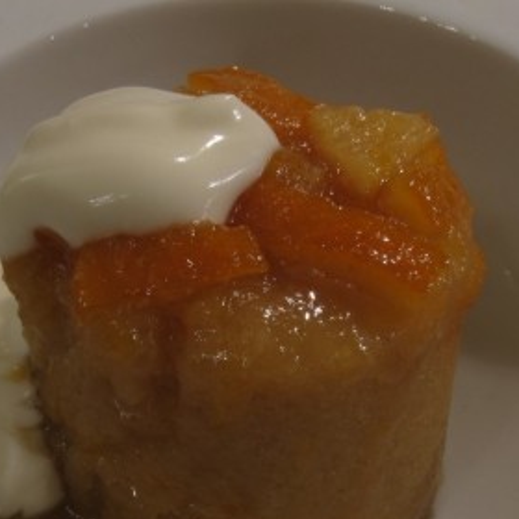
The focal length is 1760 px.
**Could you tell me how far apart the candied clementine segment at column 336, row 240 and point column 265, row 4 really are? Round it.**
About 3 inches

**What's the 3D distance point column 75, row 382 to point column 317, row 52? Round it.**
About 4 inches

**Which would the camera see as farther away: point column 75, row 382 or point column 317, row 52?**
Point column 317, row 52

**How far back from the lens is the candied clementine segment at column 336, row 240? Round it.**
About 9 inches

**Can you measure the orange marmalade topping at column 303, row 212 to point column 497, row 384? Round it.**
About 3 inches

**Check if point column 497, row 384 is closer to camera than the orange marmalade topping.**
No

**Is the round pudding nearer than 22 inches to the camera or not?**
Yes

